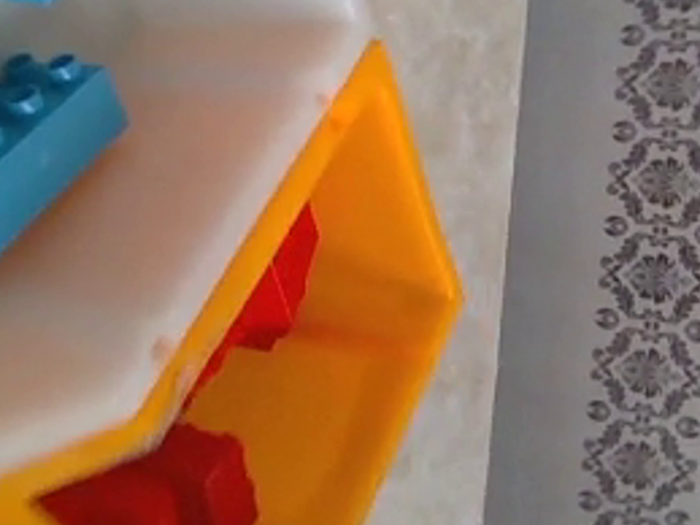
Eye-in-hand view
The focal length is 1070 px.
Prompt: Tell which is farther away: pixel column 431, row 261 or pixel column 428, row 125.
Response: Pixel column 428, row 125.

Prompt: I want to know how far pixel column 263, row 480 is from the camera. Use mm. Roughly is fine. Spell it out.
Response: Three hundred fifty-seven millimetres.

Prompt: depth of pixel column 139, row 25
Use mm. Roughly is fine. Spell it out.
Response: Three hundred twenty-four millimetres.

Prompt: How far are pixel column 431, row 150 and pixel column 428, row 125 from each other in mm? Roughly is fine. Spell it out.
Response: Thirteen millimetres.

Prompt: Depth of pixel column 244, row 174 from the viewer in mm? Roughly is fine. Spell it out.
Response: Two hundred seventy-seven millimetres.

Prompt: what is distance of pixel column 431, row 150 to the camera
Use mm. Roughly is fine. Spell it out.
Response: Five hundred thirty-nine millimetres.

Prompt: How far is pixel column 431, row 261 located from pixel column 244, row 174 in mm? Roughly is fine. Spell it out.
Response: One hundred ten millimetres.

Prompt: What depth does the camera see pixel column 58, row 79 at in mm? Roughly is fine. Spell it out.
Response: Two hundred seventy-one millimetres.

